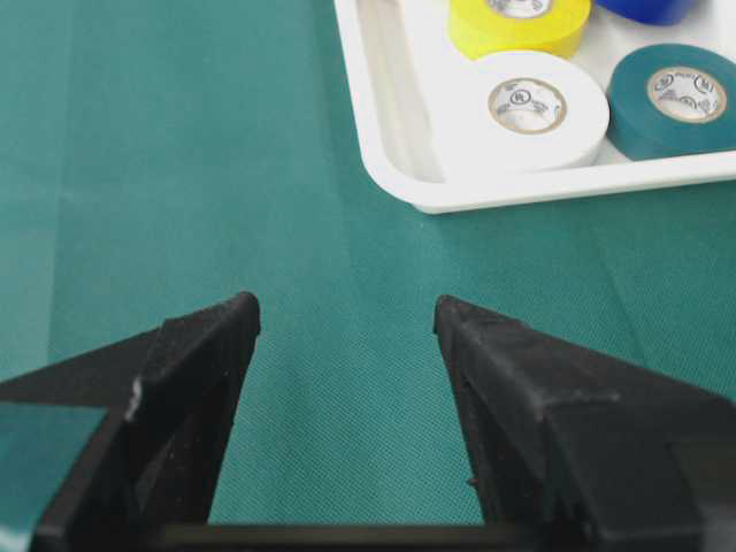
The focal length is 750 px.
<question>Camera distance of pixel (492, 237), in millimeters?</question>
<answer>335 millimeters</answer>
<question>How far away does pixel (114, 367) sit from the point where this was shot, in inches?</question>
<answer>4.0 inches</answer>
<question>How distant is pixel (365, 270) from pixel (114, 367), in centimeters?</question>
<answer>22.9 centimeters</answer>
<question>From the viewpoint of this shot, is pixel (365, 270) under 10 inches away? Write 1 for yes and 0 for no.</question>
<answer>0</answer>
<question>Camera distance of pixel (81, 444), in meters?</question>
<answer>0.079 meters</answer>
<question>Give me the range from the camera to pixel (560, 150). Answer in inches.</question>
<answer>13.3 inches</answer>
